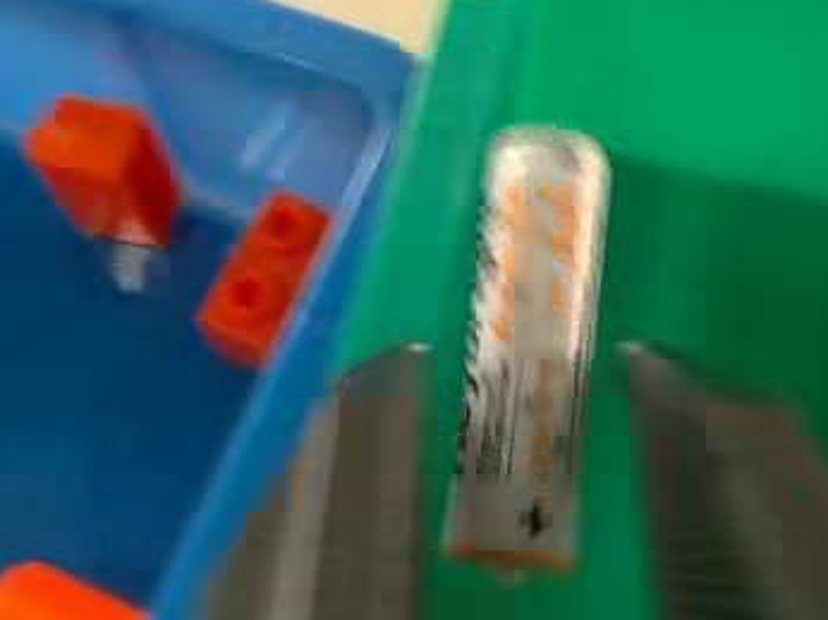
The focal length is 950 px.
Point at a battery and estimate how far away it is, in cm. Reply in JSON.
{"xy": [513, 511], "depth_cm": 11.3}
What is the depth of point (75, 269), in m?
0.207
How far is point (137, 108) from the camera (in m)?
0.195
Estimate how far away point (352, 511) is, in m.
0.069
